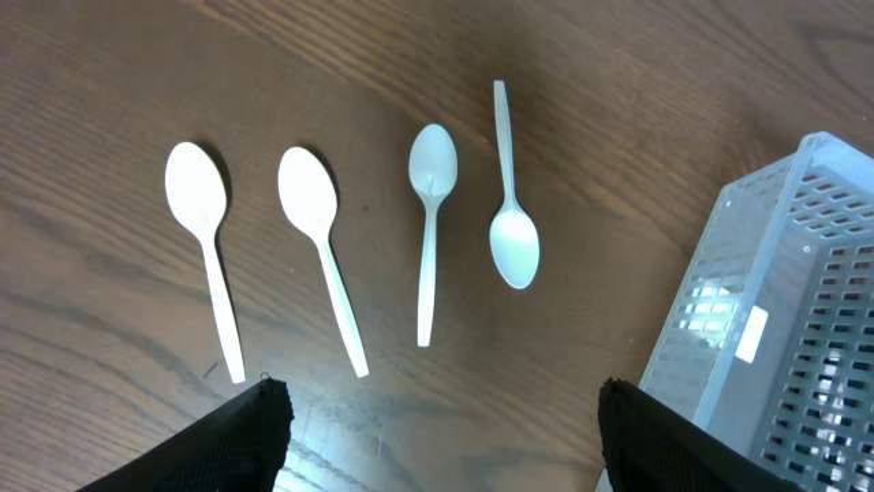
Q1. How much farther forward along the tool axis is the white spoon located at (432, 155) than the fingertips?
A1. 10 inches

